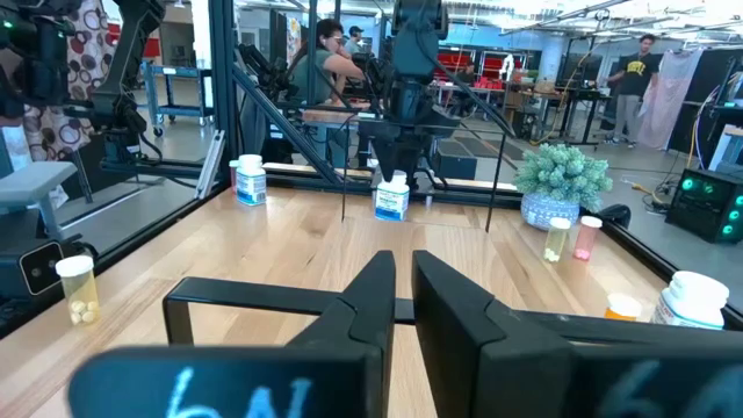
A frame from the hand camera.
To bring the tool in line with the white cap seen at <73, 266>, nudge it left.
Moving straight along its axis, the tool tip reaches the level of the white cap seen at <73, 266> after 199 millimeters.
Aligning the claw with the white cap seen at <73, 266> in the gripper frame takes 278 millimeters left and 113 millimeters down.
